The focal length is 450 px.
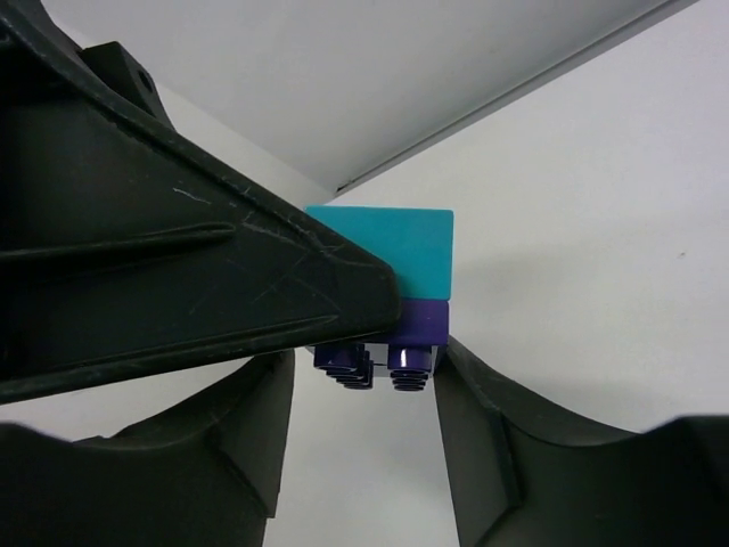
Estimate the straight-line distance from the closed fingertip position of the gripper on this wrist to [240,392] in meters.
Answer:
0.060

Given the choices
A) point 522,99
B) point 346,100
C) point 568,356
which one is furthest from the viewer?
point 346,100

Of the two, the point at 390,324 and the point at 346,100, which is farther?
the point at 346,100

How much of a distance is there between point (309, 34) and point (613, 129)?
33.9 cm

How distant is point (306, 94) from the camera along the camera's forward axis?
567 mm

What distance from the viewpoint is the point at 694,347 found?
19.7 centimetres

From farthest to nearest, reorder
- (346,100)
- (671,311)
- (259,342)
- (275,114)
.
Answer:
(275,114) → (346,100) → (671,311) → (259,342)

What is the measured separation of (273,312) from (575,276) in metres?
0.228

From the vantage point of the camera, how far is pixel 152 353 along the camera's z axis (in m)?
0.083

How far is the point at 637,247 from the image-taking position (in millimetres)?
241

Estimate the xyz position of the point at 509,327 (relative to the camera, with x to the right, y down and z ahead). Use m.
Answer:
(0.090, 0.033, 0.289)

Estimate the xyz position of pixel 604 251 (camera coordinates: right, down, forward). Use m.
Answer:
(0.136, -0.015, 0.258)

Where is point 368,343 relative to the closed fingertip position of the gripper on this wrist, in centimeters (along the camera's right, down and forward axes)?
(0.2, -0.8, -4.8)

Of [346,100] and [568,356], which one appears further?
[346,100]

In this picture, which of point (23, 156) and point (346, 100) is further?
point (346, 100)

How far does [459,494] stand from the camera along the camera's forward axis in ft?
0.320

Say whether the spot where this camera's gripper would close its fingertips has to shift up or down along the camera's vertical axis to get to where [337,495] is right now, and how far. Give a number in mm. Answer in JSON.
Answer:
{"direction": "down", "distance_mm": 150}

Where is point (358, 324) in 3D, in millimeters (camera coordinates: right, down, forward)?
(-2, 9, 87)

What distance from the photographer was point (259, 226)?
0.290 ft

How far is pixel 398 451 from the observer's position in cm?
31.9

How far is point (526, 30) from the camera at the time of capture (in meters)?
0.400

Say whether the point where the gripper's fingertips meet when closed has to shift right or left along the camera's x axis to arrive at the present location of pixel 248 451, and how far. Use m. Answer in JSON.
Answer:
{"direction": "left", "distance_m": 0.020}

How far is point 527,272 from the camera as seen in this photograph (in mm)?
298

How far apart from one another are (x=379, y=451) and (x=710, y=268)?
240mm

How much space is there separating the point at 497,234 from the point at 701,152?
13.6 cm

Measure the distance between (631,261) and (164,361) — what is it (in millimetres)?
241

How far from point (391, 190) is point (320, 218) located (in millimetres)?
446
